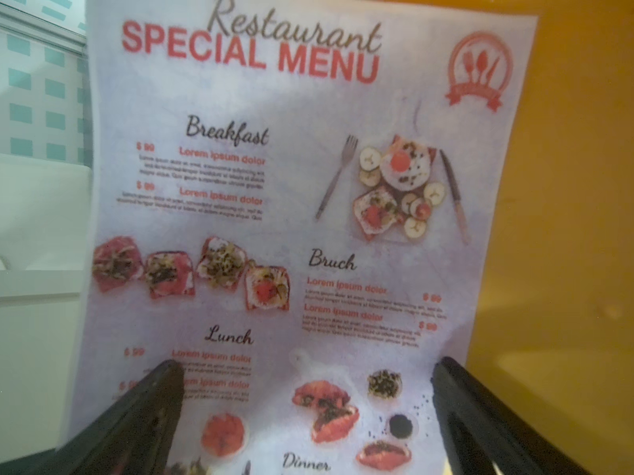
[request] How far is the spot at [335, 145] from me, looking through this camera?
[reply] 91 mm.
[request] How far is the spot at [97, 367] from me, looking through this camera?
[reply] 92 mm.
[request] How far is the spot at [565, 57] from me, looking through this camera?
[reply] 79 mm.
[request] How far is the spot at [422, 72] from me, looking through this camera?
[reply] 89 mm.
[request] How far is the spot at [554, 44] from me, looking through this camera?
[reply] 80 mm.
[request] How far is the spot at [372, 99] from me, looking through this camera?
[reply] 90 mm.
